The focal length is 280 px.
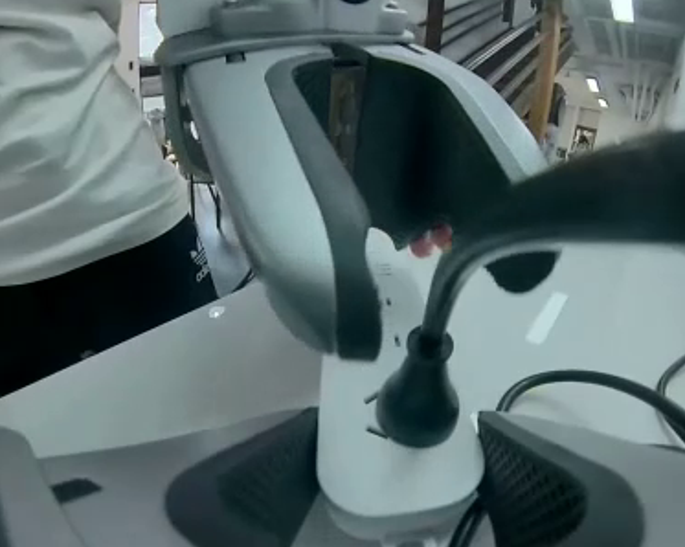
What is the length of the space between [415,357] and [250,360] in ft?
0.425

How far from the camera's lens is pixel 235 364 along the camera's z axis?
16.5 centimetres

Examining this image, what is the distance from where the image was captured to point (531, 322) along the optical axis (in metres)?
0.176

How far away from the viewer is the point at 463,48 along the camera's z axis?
9.340 ft

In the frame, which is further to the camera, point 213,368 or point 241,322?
point 241,322

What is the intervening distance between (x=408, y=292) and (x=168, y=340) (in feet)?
0.546

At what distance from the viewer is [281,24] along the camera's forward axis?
0.334 feet

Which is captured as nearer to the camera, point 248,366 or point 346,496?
point 346,496

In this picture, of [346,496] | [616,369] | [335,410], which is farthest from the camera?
[616,369]

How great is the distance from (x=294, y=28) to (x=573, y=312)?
0.877ft

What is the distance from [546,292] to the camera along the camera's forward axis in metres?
0.203

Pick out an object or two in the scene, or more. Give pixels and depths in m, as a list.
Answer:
- plug [417,406]: 0.068 m
- power strip [393,467]: 0.069 m

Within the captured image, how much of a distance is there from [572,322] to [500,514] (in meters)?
0.180

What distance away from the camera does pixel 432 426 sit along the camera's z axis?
6.9 centimetres

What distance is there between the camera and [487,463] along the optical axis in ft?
0.216

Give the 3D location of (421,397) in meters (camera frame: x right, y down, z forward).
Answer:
(0.020, 0.033, 0.067)

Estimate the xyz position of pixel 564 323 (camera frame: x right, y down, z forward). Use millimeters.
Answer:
(168, 40, 168)

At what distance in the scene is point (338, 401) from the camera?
9.0 centimetres
